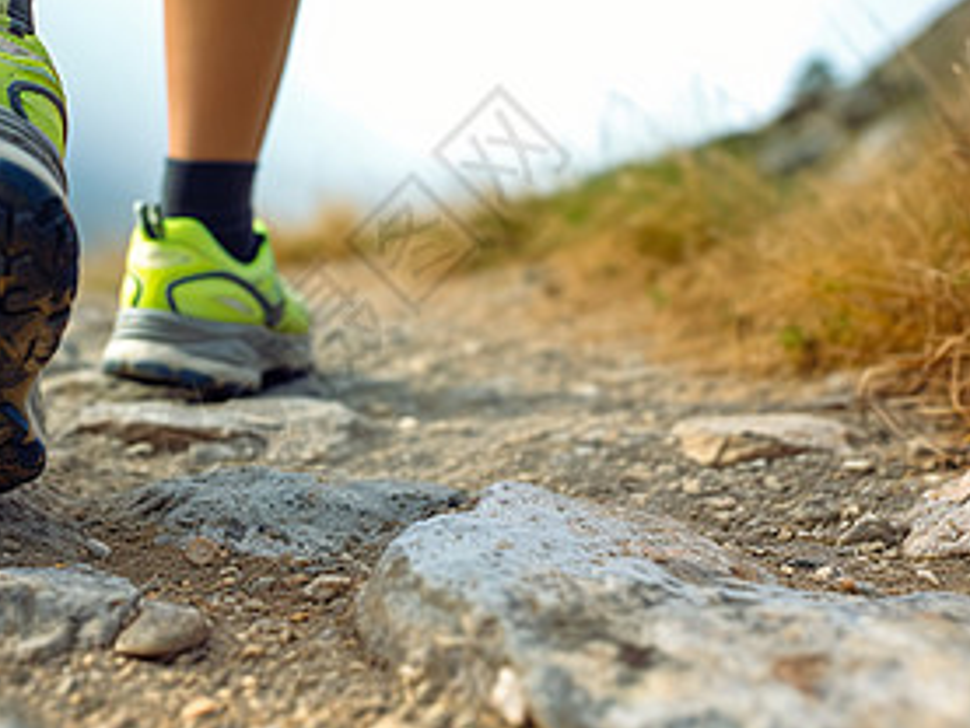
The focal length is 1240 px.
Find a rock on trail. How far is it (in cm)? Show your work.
Pixel: (285, 509)
Edge pixels: (124, 509), (460, 502)
Size in pixels = √((460 − 124)² + (509 − 502)²) = 336 px
Real size ≈ 14.6 cm
Distance from the camera = focal length × real size ÷ size in pixels = 1240 × 14.6 ÷ 336 = 53.9 cm
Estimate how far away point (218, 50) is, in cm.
73.8
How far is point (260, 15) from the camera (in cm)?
73.6
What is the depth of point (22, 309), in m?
0.407
